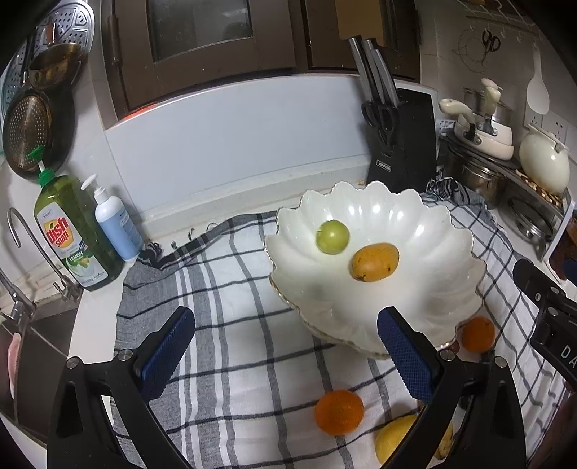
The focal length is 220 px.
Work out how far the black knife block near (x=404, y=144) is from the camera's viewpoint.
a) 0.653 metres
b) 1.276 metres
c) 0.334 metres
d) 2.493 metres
c)
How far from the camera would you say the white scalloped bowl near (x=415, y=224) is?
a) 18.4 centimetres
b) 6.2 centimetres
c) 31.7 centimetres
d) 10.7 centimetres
c)
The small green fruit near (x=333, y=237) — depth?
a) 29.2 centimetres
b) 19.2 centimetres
a)
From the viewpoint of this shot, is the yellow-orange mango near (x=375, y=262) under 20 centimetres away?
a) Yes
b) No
b)
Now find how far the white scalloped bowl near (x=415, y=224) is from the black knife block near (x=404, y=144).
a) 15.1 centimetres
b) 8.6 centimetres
a)
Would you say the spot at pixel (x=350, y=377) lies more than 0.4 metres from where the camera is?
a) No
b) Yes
a)
